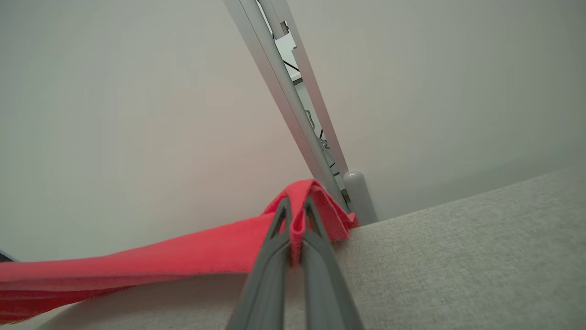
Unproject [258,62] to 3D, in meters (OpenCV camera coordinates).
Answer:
(-0.050, -0.181, 0.337)

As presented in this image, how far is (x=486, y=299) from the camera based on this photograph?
0.093m

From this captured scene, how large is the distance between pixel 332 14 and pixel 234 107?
0.198 meters

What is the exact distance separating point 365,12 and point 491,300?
0.338m

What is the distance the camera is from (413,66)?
0.325 metres

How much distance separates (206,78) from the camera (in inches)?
14.05

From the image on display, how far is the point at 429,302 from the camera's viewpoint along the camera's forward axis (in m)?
0.102

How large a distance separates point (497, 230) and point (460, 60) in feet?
1.011

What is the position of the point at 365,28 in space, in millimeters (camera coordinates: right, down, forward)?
(99, -211, 304)

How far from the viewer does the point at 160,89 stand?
1.226 feet

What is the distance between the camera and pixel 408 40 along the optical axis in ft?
1.004

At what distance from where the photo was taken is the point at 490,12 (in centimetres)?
26.8

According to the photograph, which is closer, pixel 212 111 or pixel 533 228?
pixel 533 228

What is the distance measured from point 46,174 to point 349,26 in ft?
2.314

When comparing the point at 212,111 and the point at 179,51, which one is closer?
the point at 179,51

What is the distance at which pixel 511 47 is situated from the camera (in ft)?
0.957

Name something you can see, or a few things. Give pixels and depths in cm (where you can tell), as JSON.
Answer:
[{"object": "grey metal post", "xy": [293, 106], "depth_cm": 37.3}, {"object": "garment", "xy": [183, 254]}]

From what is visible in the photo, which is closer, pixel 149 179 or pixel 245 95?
pixel 245 95
